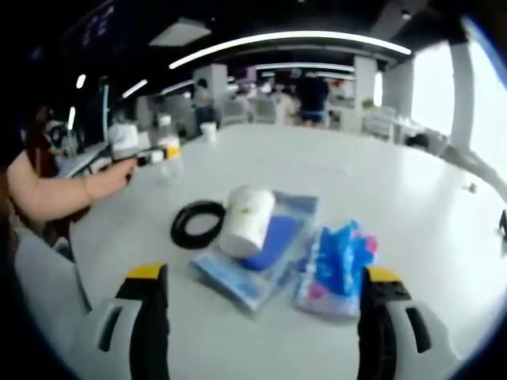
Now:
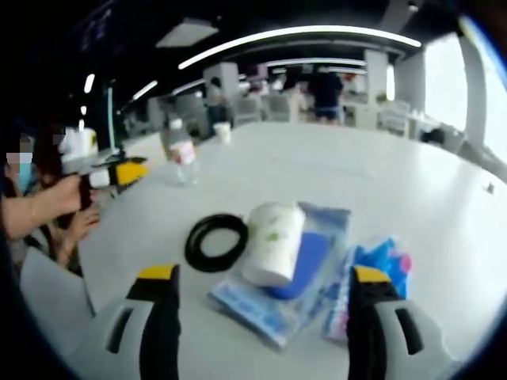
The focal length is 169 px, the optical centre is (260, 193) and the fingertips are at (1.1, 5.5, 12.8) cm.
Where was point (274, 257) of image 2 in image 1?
[245, 226]
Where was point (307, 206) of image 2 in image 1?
[281, 194]
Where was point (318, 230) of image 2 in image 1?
[289, 214]
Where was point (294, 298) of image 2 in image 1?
[265, 270]
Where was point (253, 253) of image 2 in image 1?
[227, 225]
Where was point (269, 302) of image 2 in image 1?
[243, 272]
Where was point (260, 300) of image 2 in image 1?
[235, 270]
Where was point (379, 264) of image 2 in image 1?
[343, 243]
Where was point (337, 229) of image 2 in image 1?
[306, 213]
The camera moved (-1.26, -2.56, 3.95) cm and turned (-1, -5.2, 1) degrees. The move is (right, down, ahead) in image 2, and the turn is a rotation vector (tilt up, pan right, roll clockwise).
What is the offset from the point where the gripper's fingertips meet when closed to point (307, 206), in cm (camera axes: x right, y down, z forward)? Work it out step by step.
Match in image 1: (281, 194)
Lens distortion: small
Corrected for the turn = (281, 194) rotated by (1, 5.2, -1) degrees = (297, 191)
Shift in y = 191 - 206 = -15 px
Pixels from centre = 191 - 193 = -2 px
Depth = (focal length * move down - pixels from centre * move ahead) / shift = (169 * (-2.56) - (-2) * 3.95) / (-15) = (-432.64 - (-7.9)) / (-15) = -424.74 / (-15) = 28.3 cm
Right of the camera ~ 8.1 cm
Down from the camera ~ 2.3 cm
Offset = (right, down, depth) - fingertips = (8.1, 2.3, 28.3) - (1.1, 5.5, 12.8) = (7.0, -3.2, 15.5) cm
Between the fingers? no
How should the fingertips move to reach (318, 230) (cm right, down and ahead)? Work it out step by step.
Match in image 1: (289, 214)
Lens distortion: too large to triangulate
Depth by eye ~ 24.5 cm
Right of the camera ~ 9.0 cm
Down from the camera ~ 5.8 cm
Offset = (right, down, depth) - fingertips = (9.0, 5.8, 24.5) - (1.1, 5.5, 12.8) = (7.9, 0.3, 11.7) cm
Between the fingers? no
